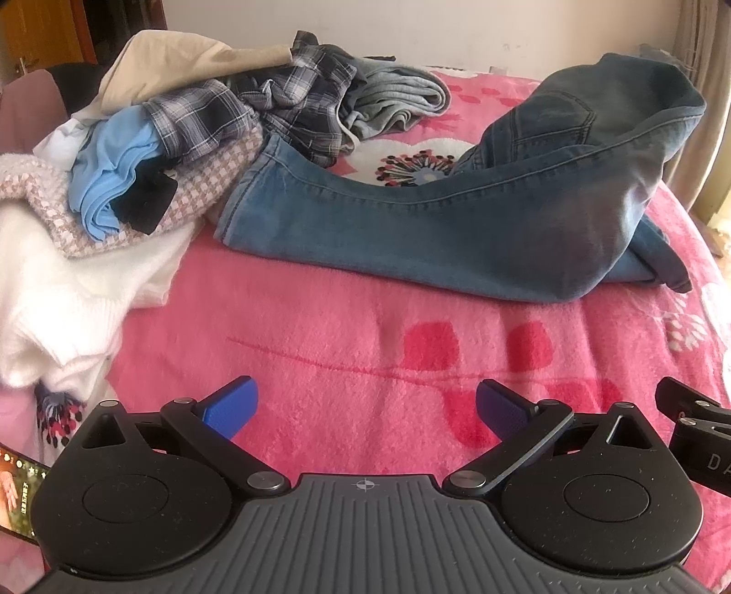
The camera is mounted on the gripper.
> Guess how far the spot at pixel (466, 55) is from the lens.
49.7 inches
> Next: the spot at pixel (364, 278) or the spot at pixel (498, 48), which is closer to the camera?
The spot at pixel (364, 278)
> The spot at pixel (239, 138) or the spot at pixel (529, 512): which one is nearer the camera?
The spot at pixel (529, 512)
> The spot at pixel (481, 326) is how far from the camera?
9.4 inches
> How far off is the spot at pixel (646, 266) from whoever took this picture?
9.5 inches
